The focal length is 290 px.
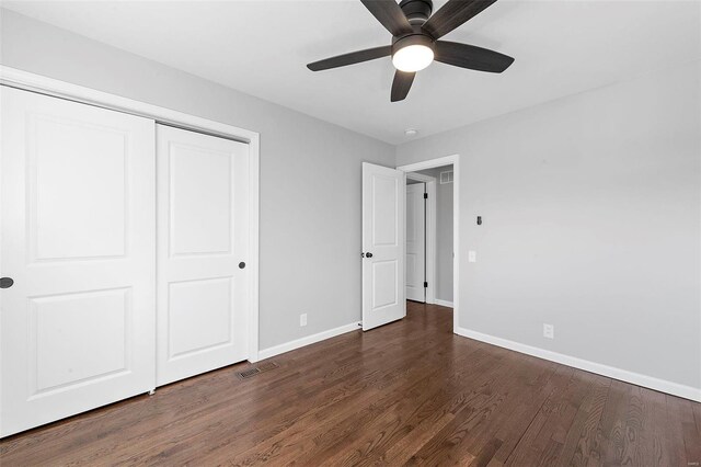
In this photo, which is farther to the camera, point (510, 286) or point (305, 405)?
point (510, 286)

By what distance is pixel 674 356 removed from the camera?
2273 millimetres

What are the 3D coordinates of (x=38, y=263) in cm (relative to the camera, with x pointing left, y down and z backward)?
(197, 19, -186)

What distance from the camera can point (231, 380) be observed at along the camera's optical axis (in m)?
2.47

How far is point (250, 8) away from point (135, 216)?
1.64m

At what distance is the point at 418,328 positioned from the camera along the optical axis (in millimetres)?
3826

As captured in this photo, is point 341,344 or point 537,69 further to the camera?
point 341,344

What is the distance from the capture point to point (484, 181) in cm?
336

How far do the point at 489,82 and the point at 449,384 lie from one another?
256 cm

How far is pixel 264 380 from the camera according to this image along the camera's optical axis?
247 centimetres

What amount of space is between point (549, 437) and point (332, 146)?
125 inches

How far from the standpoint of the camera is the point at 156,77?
227cm

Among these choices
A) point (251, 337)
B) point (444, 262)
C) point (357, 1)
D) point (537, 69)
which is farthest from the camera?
point (444, 262)

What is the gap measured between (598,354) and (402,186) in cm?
276

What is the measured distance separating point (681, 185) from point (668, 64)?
36.8 inches

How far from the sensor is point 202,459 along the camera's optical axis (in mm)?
1604

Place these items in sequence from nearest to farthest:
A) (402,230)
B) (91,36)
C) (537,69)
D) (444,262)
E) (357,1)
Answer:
(357,1) < (91,36) < (537,69) < (402,230) < (444,262)

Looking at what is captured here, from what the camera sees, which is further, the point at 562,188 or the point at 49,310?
the point at 562,188

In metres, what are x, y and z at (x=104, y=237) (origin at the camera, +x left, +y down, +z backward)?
(1.74, 0.03, -2.08)

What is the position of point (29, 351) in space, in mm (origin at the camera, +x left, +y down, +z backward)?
(2004, 734, -1831)

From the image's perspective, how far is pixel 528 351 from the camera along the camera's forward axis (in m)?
3.00

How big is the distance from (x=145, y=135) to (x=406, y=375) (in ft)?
9.41

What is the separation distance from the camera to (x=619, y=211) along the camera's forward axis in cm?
251
